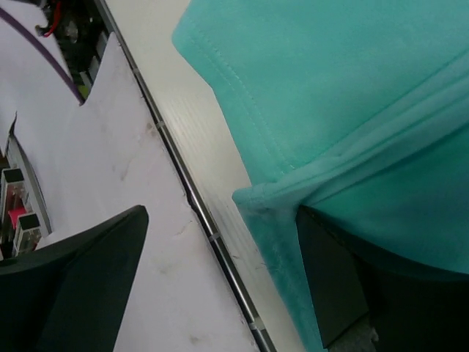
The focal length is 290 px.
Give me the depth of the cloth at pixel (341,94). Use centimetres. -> 11.9 cm
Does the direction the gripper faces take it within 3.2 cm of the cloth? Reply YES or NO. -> NO
